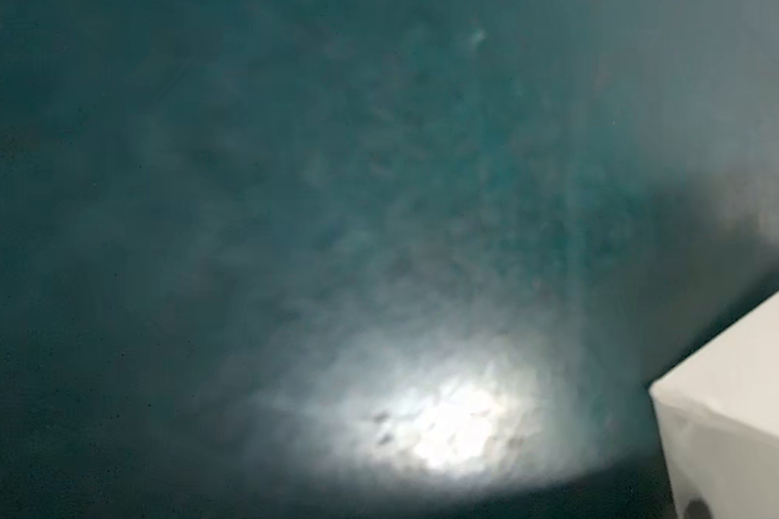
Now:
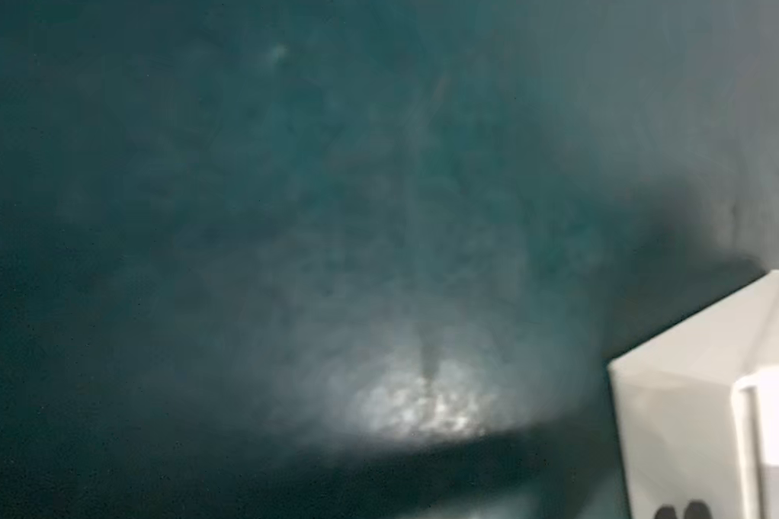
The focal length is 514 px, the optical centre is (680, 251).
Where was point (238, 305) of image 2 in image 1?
[433, 277]
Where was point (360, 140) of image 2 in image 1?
[535, 126]
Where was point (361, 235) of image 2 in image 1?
[530, 218]
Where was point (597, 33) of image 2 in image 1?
[723, 36]
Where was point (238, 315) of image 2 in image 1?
[432, 286]
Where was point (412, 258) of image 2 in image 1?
[568, 244]
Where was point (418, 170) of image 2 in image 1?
[577, 158]
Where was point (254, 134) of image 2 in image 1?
[456, 113]
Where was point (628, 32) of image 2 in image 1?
[746, 37]
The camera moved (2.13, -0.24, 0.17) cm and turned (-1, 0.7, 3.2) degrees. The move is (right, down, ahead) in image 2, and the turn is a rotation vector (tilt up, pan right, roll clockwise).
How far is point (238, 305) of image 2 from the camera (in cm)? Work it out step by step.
Same point in image 1: (433, 277)
Lens distortion: small
Without the rotation = (433, 277) rotated by (1, -0.7, -3.2) degrees = (427, 282)
Parallax in x = 427 − 238 = 189 px
Pixels from centre = 427 − 680 = -253 px
Depth = (focal length × move right − pixels from centre × move ahead) ÷ parallax = (514 × 2.13 − (-253) × 0.17) ÷ 189 = (1094.82 − (-43.01)) ÷ 189 = 1137.83 ÷ 189 = 6.0 cm
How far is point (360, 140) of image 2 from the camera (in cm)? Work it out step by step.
Same point in image 1: (535, 126)
Lens distortion: small, but non-square pixels can throw off triangulation
Estimated depth ≈ 7.0 cm
